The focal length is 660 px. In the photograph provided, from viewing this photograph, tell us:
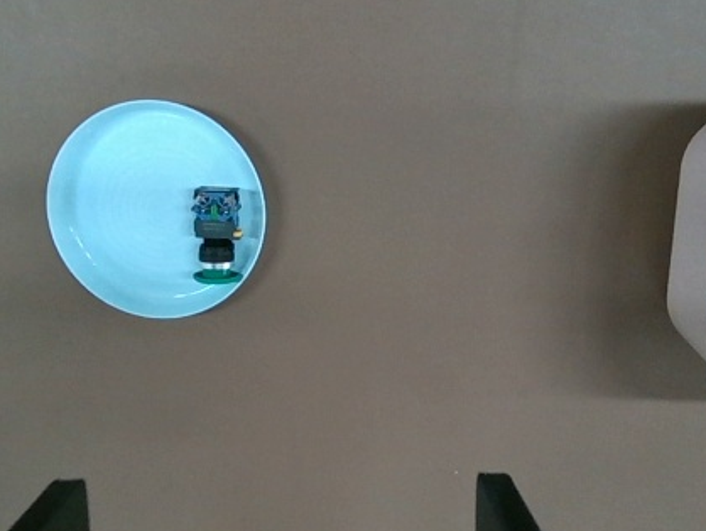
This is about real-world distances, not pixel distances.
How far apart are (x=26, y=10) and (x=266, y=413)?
40.1 cm

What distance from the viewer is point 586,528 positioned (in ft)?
2.071

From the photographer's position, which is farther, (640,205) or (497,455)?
(497,455)

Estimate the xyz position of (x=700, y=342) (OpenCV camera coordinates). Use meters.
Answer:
(0.256, 0.056, 0.493)

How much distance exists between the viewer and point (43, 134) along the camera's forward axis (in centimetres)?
53.9

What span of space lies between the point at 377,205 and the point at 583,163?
17.2 cm

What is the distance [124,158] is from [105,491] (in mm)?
325

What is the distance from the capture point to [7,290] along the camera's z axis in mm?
577

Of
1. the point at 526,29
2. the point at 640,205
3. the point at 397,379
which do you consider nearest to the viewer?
the point at 526,29

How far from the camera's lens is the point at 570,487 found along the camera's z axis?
2.034ft

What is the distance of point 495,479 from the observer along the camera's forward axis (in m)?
0.149

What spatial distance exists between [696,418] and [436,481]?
239 millimetres

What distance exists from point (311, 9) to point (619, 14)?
0.786 ft

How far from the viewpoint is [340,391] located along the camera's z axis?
59.8 centimetres

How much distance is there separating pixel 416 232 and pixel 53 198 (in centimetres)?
30.7

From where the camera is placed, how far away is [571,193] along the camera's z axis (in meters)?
0.545

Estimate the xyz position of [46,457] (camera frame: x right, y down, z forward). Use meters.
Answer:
(-0.295, 0.184, 0.622)

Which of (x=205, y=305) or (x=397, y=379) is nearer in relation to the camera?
(x=205, y=305)

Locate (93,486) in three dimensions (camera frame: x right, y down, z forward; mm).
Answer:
(-251, 213, 630)

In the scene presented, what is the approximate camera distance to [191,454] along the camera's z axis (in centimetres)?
61.8

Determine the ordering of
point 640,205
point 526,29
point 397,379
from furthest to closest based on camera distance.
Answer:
point 397,379
point 640,205
point 526,29

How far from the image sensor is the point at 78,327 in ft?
1.922

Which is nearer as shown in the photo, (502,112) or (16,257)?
(502,112)
